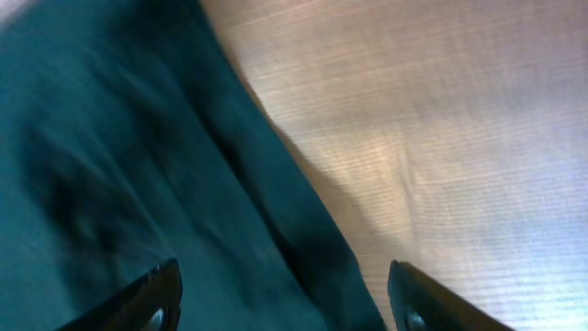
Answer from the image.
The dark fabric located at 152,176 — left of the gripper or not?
Yes.
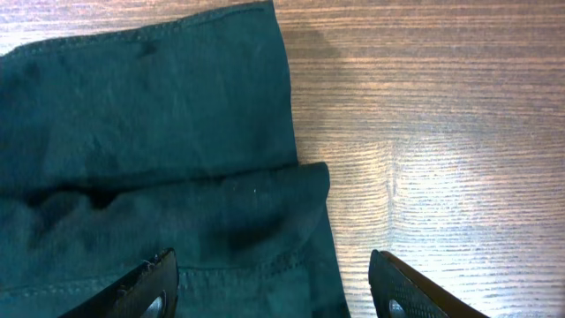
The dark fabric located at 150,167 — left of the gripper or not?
Yes.
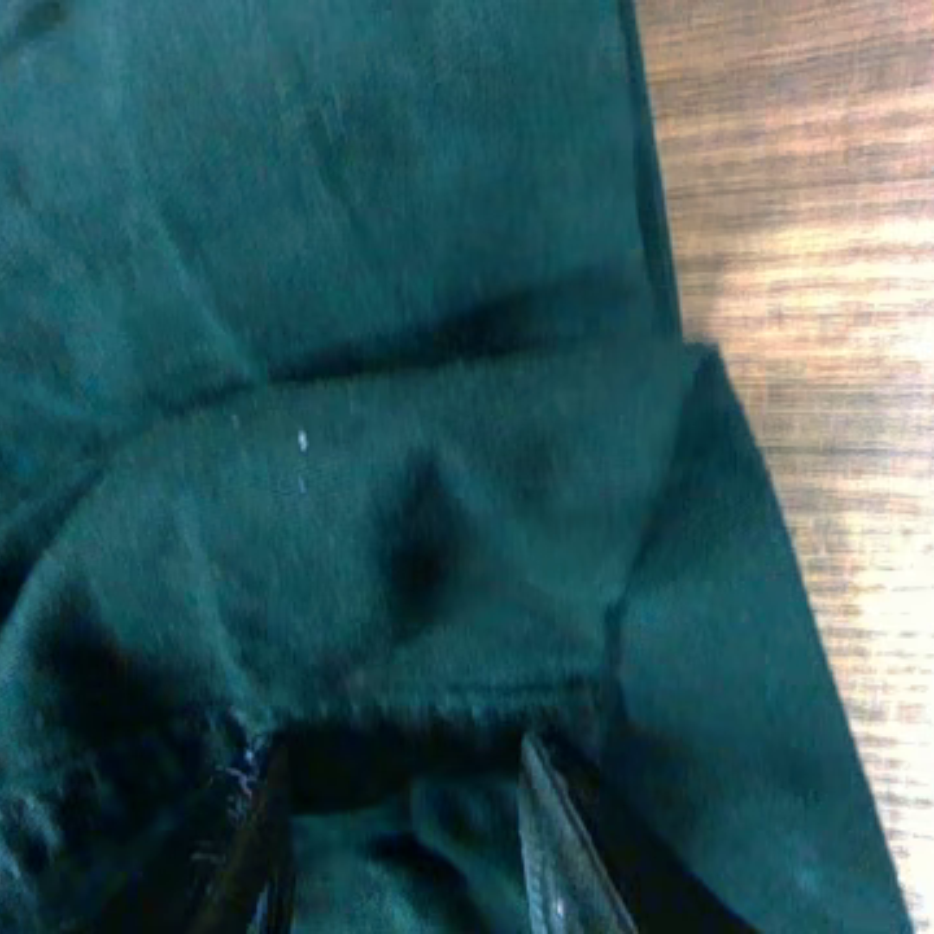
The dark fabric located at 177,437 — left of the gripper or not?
Yes.
